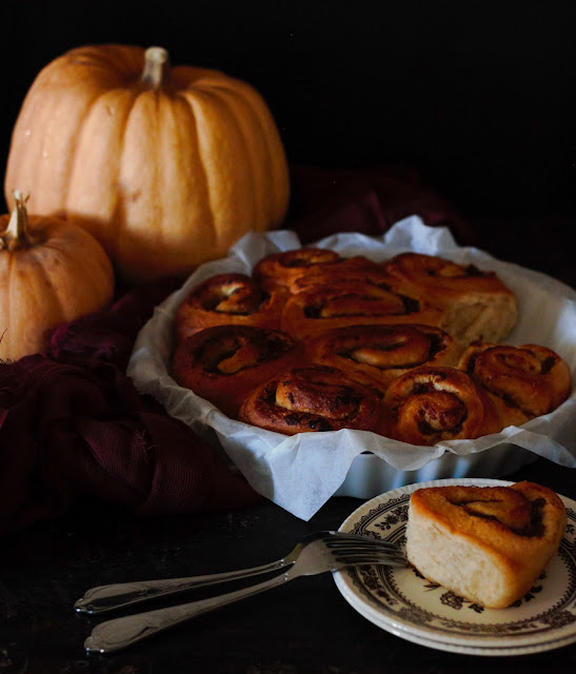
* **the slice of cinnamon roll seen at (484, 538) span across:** 7.4 cm.
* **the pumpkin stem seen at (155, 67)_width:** 1.6 cm.
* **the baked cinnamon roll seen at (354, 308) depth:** 88.2 cm.
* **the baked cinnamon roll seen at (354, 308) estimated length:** 10.2 cm.
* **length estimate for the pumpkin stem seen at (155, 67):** 3.1 cm.
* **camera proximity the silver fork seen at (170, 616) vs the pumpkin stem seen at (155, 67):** The silver fork.
